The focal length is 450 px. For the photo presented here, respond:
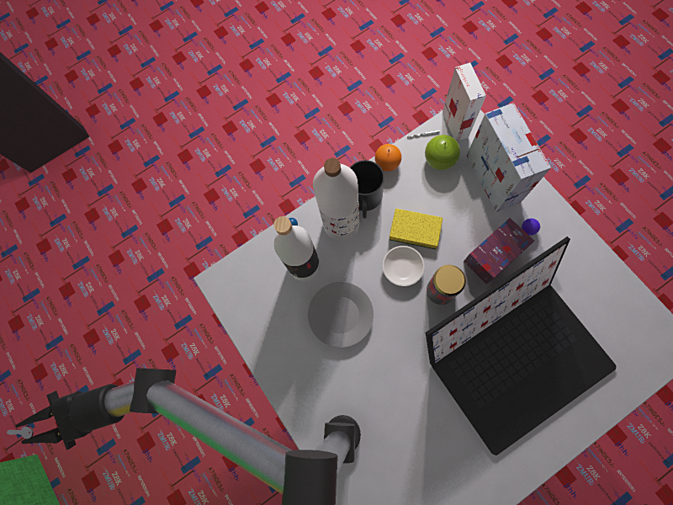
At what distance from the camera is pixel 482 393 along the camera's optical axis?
963 millimetres

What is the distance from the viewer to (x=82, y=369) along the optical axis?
1.764 m

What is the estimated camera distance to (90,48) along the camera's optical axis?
7.175ft

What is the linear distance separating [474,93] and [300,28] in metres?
1.447

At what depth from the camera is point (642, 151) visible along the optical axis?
6.108 ft

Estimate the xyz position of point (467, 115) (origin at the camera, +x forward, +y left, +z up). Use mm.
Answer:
(1032, -300, 314)

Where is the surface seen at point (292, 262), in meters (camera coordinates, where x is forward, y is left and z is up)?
(0.893, 0.088, -0.019)

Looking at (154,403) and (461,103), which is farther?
(461,103)

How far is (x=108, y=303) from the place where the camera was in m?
1.830

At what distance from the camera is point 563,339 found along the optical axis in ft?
3.227

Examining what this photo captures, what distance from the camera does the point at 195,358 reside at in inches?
68.80

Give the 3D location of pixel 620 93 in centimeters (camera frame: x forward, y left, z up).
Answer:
(194.0, -122.4, 68.7)

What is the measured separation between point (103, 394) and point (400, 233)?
68.0 centimetres

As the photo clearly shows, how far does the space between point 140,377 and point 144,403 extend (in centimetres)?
3.9

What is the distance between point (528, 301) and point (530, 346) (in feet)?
0.323

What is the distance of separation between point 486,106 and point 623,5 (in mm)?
829

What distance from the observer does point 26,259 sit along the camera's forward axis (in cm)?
190.6

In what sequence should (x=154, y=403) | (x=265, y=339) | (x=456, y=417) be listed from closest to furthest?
(x=154, y=403) < (x=456, y=417) < (x=265, y=339)

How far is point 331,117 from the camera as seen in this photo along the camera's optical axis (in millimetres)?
1998

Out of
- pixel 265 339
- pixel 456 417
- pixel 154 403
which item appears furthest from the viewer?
pixel 265 339

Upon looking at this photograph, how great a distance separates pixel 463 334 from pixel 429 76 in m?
1.464

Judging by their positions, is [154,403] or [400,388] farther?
[400,388]
